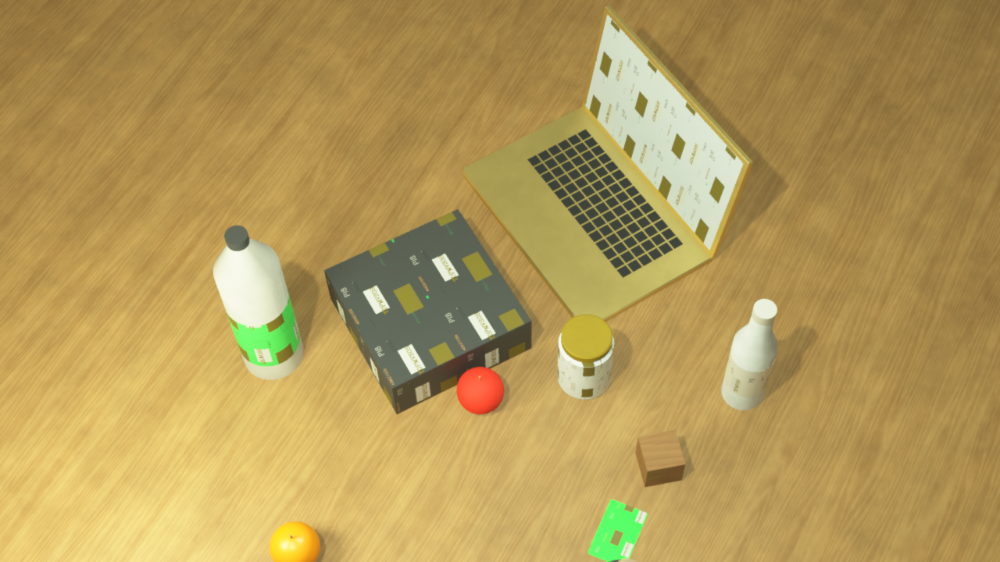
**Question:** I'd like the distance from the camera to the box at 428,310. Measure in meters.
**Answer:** Roughly 2.01 m

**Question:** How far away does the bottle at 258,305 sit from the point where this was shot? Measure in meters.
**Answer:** Roughly 1.87 m

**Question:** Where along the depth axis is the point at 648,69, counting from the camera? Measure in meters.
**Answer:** Roughly 2.08 m

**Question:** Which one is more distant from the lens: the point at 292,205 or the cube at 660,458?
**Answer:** The point at 292,205

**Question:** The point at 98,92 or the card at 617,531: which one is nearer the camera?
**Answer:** The card at 617,531

